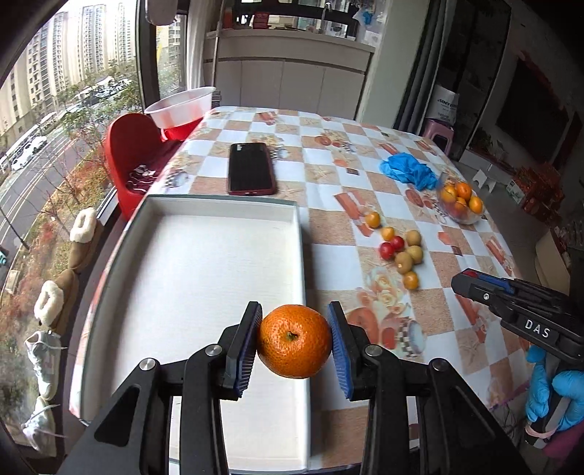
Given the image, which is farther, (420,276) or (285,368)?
(420,276)

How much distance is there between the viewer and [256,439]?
14.5cm

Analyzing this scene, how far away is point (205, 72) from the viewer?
3.643 feet

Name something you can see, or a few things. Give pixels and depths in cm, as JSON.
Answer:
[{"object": "red case", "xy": [251, 169], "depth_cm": 36.4}, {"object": "shallow white tray", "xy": [204, 263], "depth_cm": 24.7}, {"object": "orange tangerine", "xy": [294, 341], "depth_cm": 9.0}, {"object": "red chair", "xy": [135, 154], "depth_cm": 70.0}, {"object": "crumpled blue glove", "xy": [409, 170], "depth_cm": 40.5}]

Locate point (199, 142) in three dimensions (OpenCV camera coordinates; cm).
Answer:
(-20.4, -23.1, 41.5)

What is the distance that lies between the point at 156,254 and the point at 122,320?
93 mm

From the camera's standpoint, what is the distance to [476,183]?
179.2 centimetres

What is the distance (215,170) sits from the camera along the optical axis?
0.363 metres

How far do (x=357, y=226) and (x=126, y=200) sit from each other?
0.877 metres

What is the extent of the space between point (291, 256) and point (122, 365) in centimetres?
22.9

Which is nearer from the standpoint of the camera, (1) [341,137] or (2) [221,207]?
(2) [221,207]

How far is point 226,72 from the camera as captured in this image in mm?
1149

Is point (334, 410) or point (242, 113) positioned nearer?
point (334, 410)

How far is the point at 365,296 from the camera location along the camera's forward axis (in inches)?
9.99

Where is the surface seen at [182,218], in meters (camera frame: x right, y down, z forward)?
(-0.155, -0.043, 0.283)

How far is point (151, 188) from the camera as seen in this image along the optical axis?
316mm

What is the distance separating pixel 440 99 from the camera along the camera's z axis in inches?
45.14

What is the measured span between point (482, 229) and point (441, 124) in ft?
4.936
